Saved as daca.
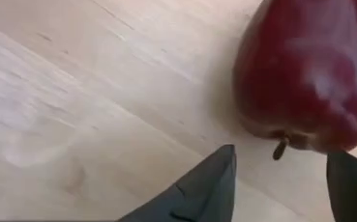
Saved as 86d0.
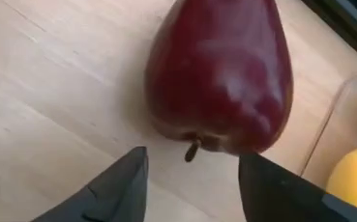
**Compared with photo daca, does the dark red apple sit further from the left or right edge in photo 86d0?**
Right

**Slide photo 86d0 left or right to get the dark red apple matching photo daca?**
Right

